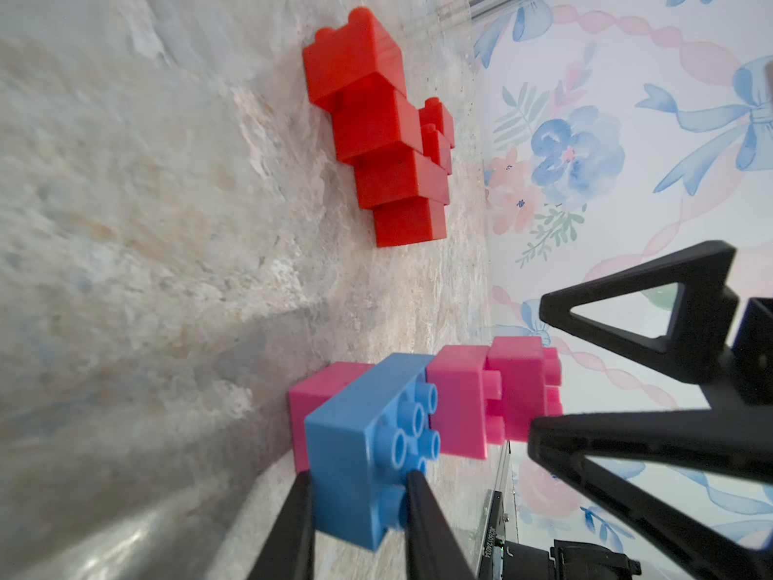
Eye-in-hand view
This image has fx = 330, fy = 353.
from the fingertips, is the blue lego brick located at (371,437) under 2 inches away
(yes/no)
Yes.
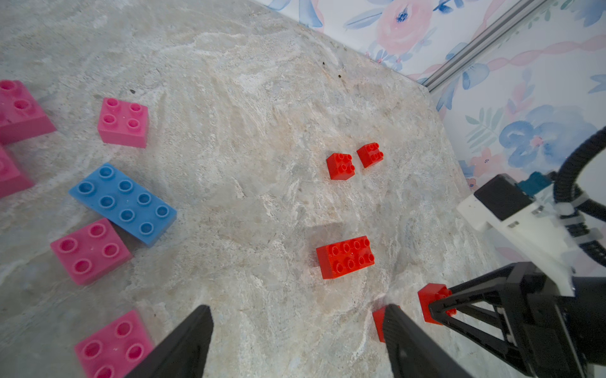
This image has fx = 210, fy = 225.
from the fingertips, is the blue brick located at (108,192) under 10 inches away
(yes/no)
Yes.
